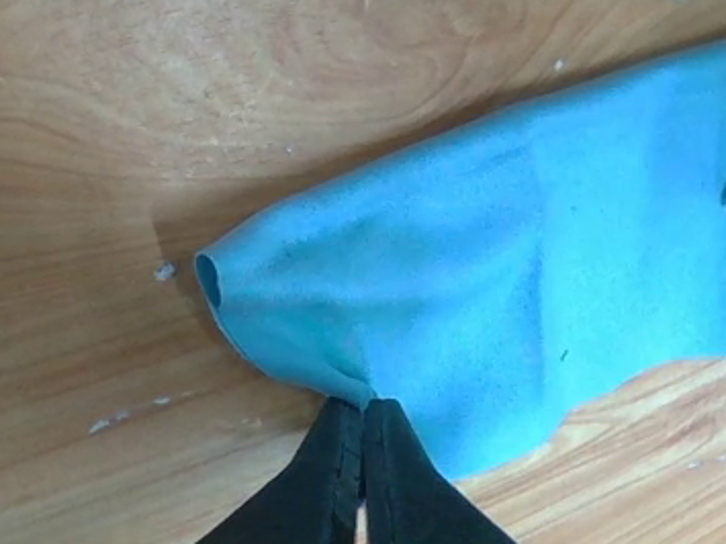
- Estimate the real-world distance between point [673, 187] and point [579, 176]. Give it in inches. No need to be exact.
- 1 inch.
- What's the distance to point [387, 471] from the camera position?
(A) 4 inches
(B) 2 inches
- A
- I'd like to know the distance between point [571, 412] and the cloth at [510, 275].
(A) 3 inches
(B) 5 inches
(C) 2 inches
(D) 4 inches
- C
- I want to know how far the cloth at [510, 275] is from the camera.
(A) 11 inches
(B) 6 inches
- B
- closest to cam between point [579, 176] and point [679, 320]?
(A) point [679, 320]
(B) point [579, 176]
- B
